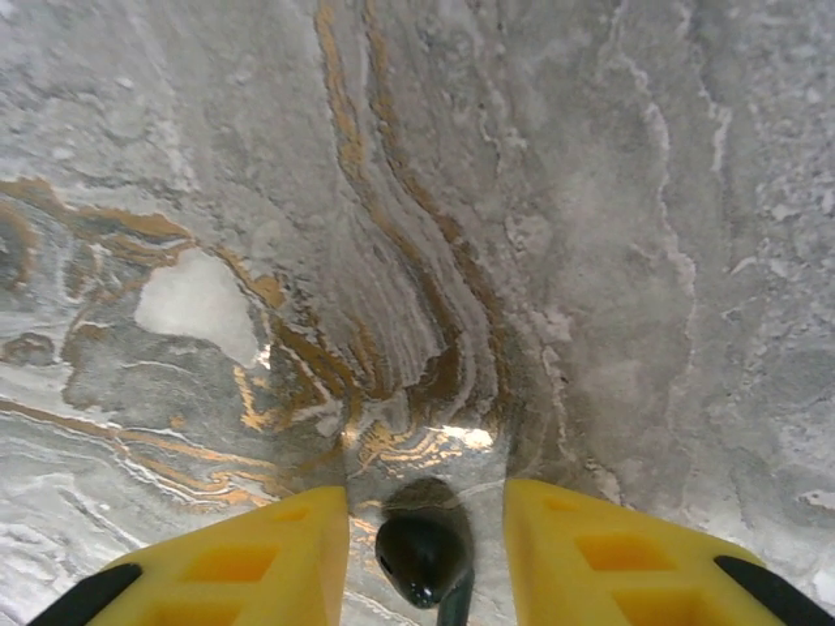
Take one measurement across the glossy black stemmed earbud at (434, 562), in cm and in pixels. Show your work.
Real size ≈ 1.5 cm
Opposite edges: (402, 595), (460, 537)
Apparent size = √((460 - 402)² + (595 - 537)²) = 82 px
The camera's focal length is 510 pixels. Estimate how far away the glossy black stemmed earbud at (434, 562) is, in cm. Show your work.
Depth = focal length × real size / apparent size = 510 × 1.5 / 82 = 9.3 cm
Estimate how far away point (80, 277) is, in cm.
8.3
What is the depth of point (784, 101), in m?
0.066
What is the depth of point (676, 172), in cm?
7.0
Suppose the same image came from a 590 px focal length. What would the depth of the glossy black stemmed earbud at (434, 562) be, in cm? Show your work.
Depth = focal length × real size / apparent size = 590 × 1.5 / 82 = 10.8 cm
